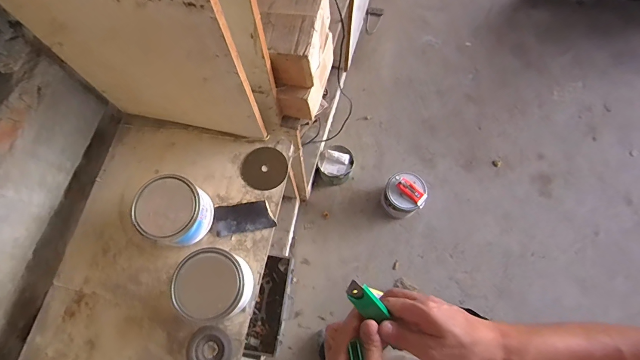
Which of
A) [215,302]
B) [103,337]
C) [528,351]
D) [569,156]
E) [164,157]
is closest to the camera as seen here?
[528,351]

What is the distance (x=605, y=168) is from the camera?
4.650 ft

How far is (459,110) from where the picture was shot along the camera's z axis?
1542mm

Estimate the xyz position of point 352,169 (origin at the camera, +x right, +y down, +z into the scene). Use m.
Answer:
(0.136, -0.045, 1.447)

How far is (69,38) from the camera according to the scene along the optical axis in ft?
1.816

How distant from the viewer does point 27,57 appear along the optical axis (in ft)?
1.992

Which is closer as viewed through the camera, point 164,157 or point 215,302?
point 215,302

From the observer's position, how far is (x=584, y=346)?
1.084ft

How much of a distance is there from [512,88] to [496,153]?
34.5 cm

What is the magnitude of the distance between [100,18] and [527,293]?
1.539 metres

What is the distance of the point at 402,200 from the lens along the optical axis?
1289 millimetres

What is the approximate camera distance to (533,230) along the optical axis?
4.490 ft

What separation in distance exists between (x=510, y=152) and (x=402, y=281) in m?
0.735

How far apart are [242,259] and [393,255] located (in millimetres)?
840

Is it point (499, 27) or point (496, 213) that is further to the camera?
point (499, 27)

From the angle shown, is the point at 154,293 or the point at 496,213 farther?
the point at 496,213

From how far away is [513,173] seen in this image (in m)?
1.449

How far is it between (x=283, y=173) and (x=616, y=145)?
58.81 inches

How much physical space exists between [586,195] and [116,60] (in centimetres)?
167.1

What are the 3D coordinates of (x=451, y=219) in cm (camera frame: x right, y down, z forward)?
(55.3, 16.5, 142.5)

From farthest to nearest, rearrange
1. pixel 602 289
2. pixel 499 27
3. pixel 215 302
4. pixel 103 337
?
1. pixel 499 27
2. pixel 602 289
3. pixel 103 337
4. pixel 215 302

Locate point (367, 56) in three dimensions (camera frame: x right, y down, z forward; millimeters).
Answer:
(233, -602, 1654)

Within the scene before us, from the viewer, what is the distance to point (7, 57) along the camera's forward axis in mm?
575
